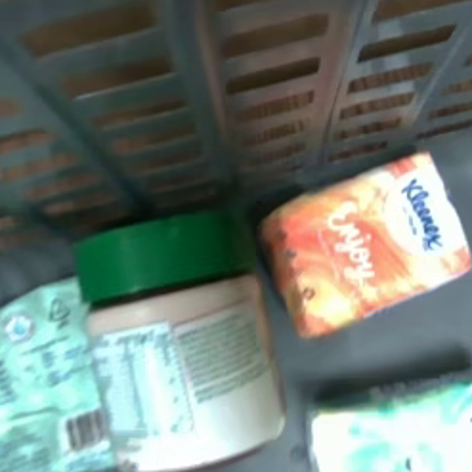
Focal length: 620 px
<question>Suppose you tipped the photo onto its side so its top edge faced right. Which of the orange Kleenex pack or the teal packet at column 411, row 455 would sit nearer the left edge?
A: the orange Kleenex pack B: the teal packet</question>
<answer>B</answer>
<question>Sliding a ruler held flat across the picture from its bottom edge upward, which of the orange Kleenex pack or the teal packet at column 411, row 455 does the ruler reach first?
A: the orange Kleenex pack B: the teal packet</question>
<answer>B</answer>
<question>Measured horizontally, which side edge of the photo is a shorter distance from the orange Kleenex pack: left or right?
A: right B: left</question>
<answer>A</answer>
